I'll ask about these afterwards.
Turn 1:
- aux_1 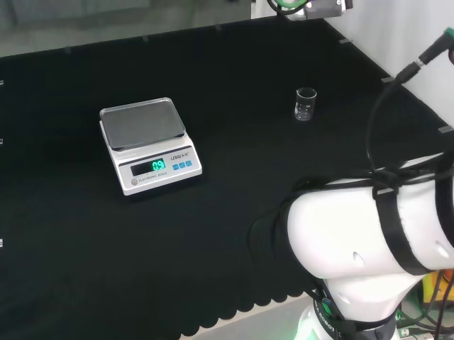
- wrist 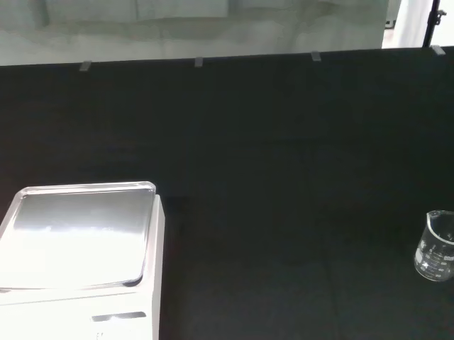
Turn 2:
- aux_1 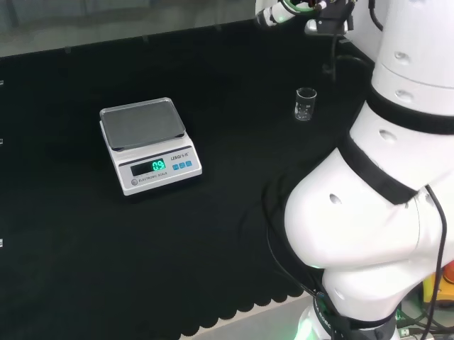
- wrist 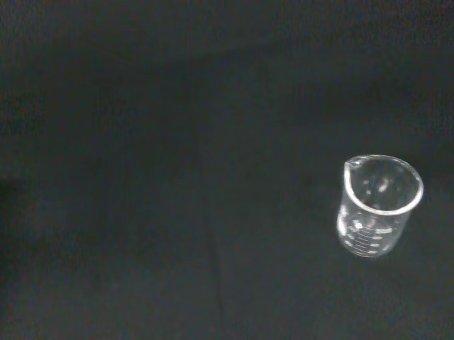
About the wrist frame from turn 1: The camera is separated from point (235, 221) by 63.4cm.
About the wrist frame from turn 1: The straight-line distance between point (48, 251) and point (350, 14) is 99.0cm.
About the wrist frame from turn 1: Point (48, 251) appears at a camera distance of 51.1cm.
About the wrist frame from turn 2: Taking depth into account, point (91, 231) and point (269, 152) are 19.3cm apart.
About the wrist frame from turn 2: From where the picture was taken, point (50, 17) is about 64.0cm away.
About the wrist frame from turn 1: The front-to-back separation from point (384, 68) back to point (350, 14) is 20.9cm.
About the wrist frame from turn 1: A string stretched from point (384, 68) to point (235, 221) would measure 55.1cm.
